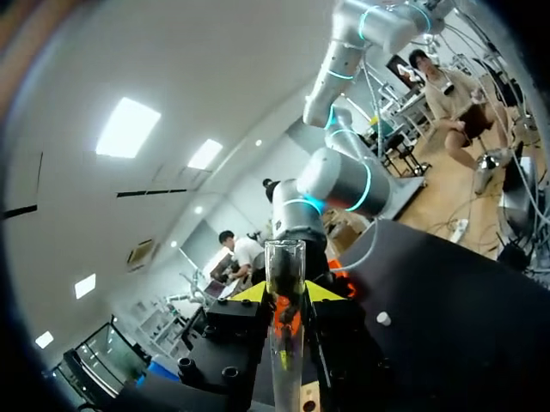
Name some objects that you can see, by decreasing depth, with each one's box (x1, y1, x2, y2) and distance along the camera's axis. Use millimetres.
- ceiling light panel: [188, 139, 223, 170]; 2899 mm
- cardboard box: [330, 223, 360, 254]; 2234 mm
- small white cap: [376, 312, 391, 326]; 260 mm

